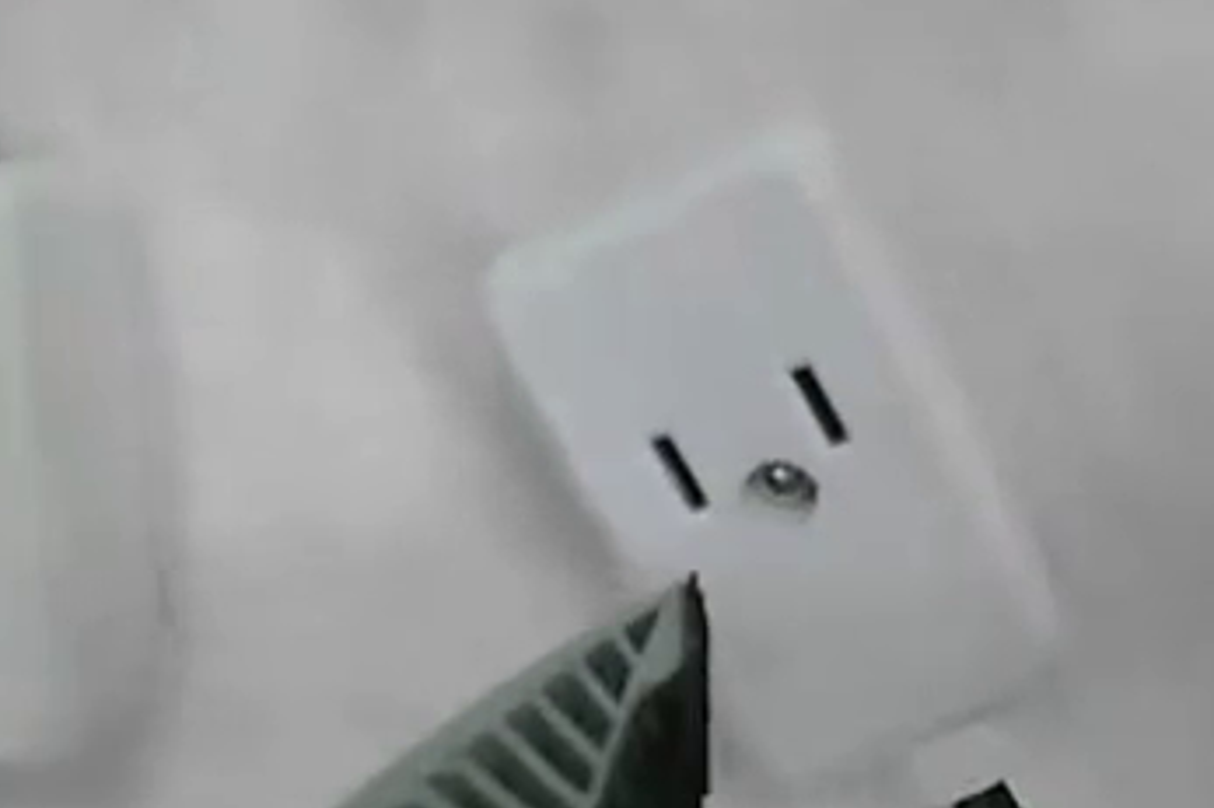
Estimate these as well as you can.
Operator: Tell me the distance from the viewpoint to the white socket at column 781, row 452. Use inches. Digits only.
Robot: 4.9
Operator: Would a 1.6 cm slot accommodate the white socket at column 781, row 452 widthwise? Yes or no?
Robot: no
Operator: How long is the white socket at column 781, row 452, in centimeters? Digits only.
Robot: 5.0
